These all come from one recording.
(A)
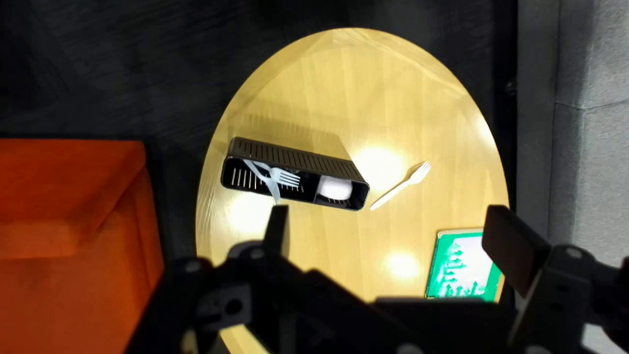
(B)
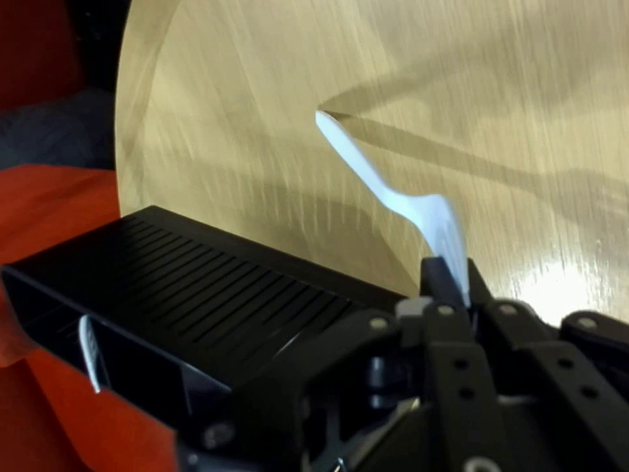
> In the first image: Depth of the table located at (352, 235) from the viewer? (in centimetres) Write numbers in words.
Eighty-four centimetres.
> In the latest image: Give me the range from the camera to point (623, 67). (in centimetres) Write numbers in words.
Seventeen centimetres.
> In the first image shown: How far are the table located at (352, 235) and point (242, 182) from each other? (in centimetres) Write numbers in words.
Thirty-one centimetres.
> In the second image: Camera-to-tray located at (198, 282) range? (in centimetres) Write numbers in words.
Thirty centimetres.
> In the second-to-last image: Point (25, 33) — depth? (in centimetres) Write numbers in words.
One hundred four centimetres.
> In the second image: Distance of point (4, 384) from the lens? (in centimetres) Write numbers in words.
One hundred twenty-three centimetres.
